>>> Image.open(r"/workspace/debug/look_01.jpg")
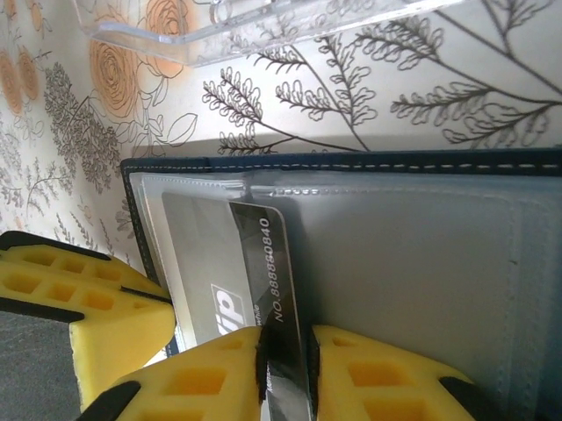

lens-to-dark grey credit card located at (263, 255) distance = 3.4 inches
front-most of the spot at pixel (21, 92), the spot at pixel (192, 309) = the spot at pixel (192, 309)
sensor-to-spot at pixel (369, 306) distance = 3.0 inches
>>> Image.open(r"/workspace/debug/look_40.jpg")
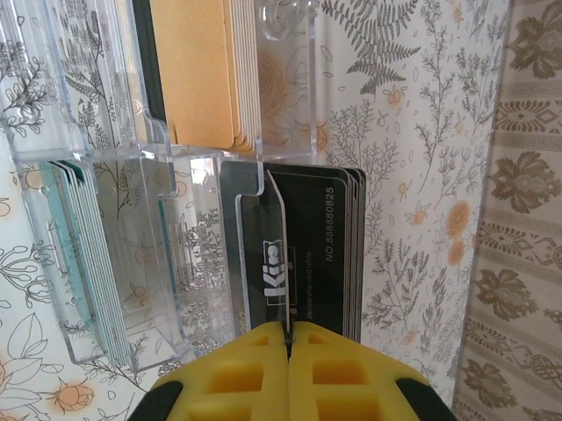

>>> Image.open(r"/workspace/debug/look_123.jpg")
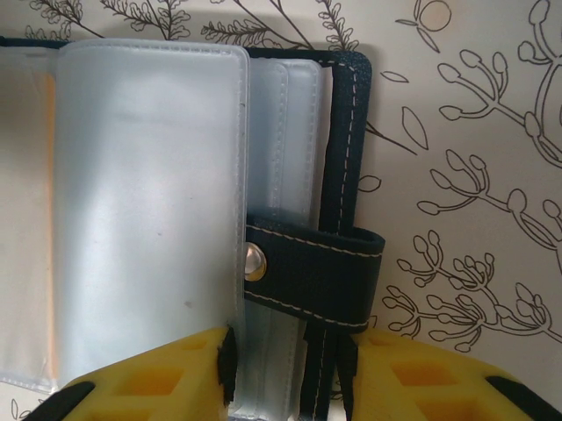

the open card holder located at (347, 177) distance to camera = 3.2 inches
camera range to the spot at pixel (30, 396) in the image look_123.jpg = 4.6 inches
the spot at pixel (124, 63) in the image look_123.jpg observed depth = 3.0 inches
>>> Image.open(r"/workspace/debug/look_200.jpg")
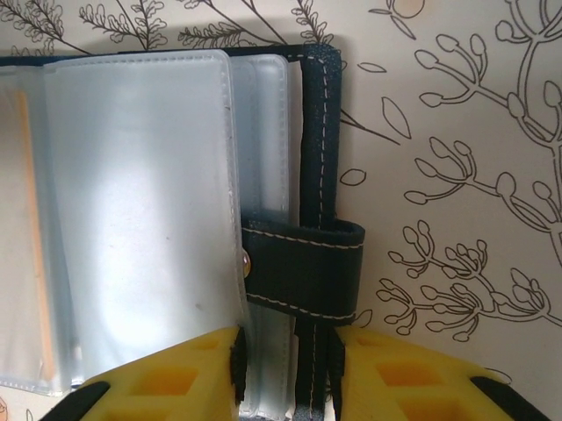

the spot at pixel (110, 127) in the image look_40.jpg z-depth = 6.8 inches
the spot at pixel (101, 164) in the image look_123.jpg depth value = 3.3 inches
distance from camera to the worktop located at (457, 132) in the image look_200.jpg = 3.1 inches
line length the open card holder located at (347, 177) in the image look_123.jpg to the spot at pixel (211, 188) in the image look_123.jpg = 1.3 inches
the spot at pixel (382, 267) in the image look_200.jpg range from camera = 3.4 inches
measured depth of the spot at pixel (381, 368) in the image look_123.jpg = 2.6 inches
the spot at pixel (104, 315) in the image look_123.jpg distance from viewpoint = 3.6 inches
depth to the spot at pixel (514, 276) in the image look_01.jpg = 2.2 inches
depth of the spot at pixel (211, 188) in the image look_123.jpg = 3.0 inches
